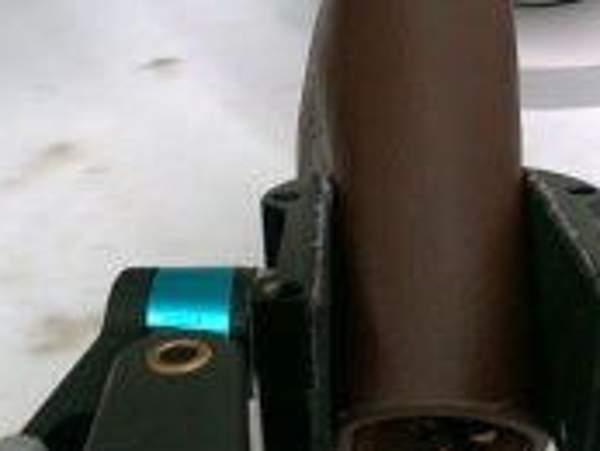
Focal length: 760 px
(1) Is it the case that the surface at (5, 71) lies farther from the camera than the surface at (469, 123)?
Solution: yes
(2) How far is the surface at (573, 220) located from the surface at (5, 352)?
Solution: approximately 6.2 in
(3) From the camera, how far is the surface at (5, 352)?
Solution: approximately 7.9 in
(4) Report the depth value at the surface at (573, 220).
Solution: approximately 3.8 in
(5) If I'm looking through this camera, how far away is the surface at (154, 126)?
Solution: approximately 10.1 in
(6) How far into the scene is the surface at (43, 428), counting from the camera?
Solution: approximately 3.0 in
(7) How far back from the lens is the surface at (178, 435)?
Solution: approximately 2.5 in
